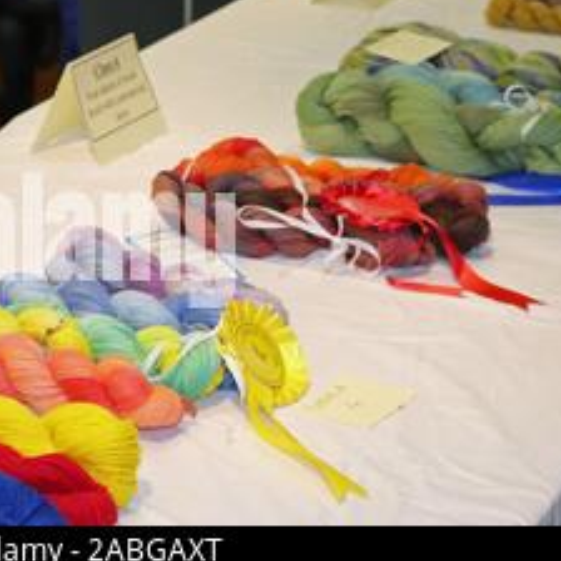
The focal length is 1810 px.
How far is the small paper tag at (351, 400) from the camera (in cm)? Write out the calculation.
Opposite edges: (304, 407), (412, 392)
Real size ≈ 9.4 cm
Size in the image = sqrt((412 - 304)^2 + (407 - 392)^2) = 109 px
Depth = focal length * real size / size in the image = 1810 * 9.4 / 109 = 156.1 cm
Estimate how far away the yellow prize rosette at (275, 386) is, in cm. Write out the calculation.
Opposite edges: (249, 299), (336, 498)
Real size ≈ 18.9 cm
Size in the image = sqrt((336 - 249)^2 + (498 - 299)^2) = 217 px
Depth = focal length * real size / size in the image = 1810 * 18.9 / 217 = 157.6 cm
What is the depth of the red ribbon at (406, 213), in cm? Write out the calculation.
Opposite edges: (367, 180), (522, 309)
Real size ≈ 20.4 cm
Size in the image = sqrt((522 - 367)^2 + (309 - 180)^2) = 202 px
Depth = focal length * real size / size in the image = 1810 * 20.4 / 202 = 182.8 cm
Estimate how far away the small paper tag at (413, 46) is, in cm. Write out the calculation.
Opposite edges: (366, 49), (451, 43)
Real size ≈ 10.7 cm
Size in the image = sqrt((451 - 366)^2 + (49 - 43)^2) = 85 px
Depth = focal length * real size / size in the image = 1810 * 10.7 / 85 = 227.8 cm
